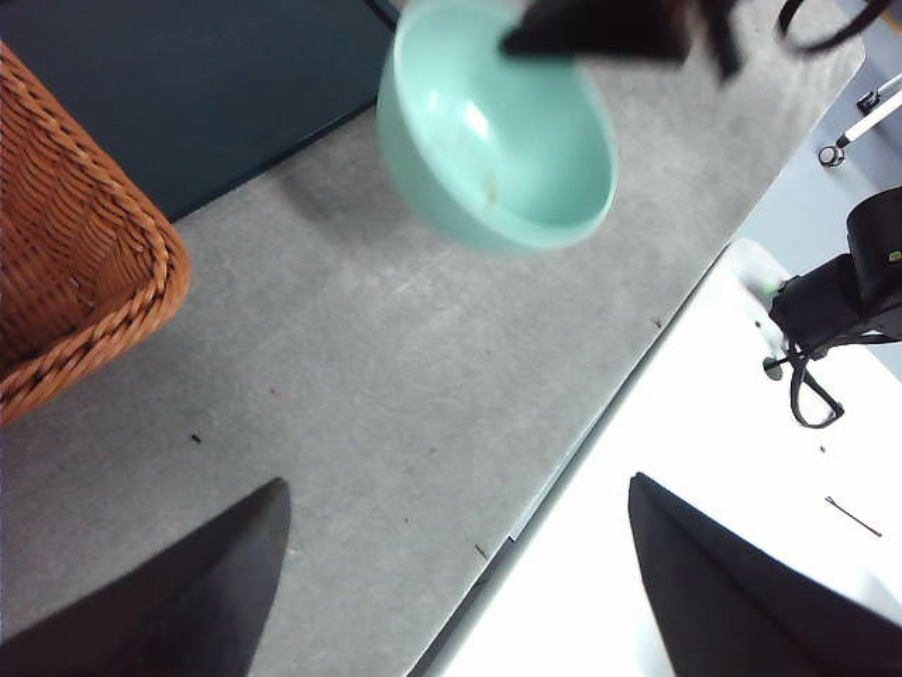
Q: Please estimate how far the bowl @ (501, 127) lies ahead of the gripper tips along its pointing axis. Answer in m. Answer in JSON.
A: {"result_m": 0.292}
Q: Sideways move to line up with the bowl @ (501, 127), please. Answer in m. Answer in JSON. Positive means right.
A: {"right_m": 0.022}
